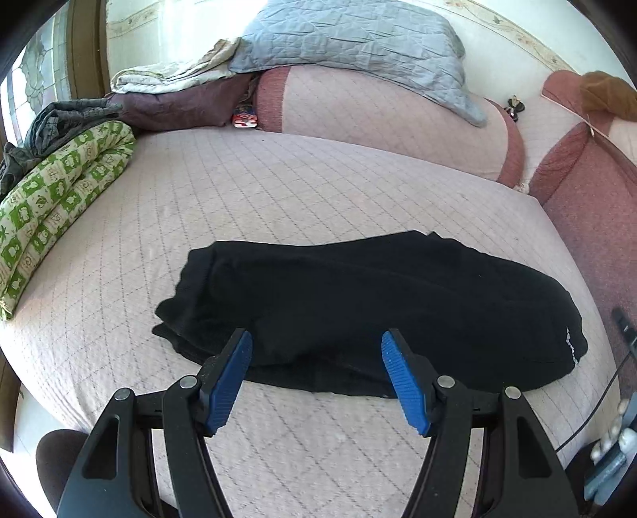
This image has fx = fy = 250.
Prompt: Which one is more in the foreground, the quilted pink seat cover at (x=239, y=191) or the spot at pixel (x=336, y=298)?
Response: That would be the spot at pixel (x=336, y=298).

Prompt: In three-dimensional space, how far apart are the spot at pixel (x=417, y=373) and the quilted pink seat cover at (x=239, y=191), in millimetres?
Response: Roughly 357 millimetres in a straight line.

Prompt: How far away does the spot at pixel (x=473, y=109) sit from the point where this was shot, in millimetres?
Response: It's about 428 millimetres away.

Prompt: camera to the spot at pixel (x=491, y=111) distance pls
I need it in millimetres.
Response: That's 461 millimetres.

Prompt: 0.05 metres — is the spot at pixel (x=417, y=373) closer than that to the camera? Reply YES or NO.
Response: NO

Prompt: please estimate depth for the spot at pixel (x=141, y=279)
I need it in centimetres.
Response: The spot at pixel (x=141, y=279) sits about 23.6 centimetres away.

